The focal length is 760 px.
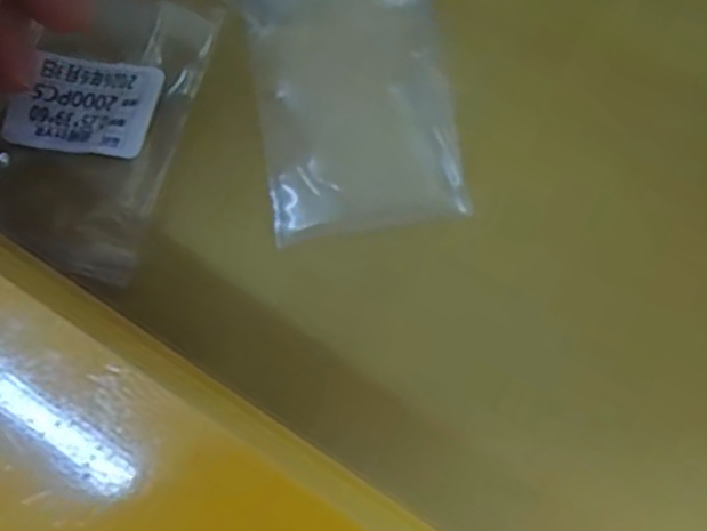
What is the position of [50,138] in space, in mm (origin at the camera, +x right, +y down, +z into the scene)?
(-60, -25, 153)

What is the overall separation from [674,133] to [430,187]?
51 mm

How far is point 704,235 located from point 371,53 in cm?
7.6

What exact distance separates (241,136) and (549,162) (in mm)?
62

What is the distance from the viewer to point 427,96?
0.494 feet

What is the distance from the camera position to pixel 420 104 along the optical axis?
0.15 m

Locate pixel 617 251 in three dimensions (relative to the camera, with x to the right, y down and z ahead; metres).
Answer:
(0.052, -0.003, 0.149)

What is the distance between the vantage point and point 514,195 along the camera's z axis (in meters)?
0.15

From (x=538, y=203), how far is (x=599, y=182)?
0.045ft

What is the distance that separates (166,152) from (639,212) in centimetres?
9.5

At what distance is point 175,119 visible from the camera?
0.15 metres

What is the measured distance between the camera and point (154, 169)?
151mm

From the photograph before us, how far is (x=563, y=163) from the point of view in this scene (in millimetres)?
149

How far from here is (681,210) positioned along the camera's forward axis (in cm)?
14.9

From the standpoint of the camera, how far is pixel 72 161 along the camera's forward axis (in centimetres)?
15.1

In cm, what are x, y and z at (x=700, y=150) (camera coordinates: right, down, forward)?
(7.1, -2.3, 14.9)

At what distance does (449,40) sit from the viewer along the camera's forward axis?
0.15 meters
